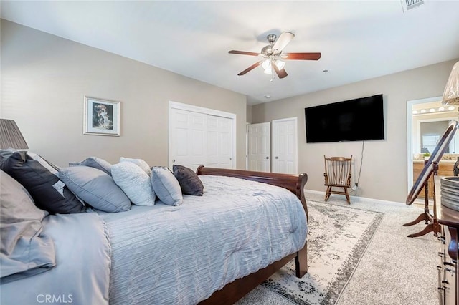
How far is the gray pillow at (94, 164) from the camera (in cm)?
144.8
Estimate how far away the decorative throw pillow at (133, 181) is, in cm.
127.5
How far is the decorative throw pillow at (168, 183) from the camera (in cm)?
132.4
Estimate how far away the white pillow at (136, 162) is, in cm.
164.1
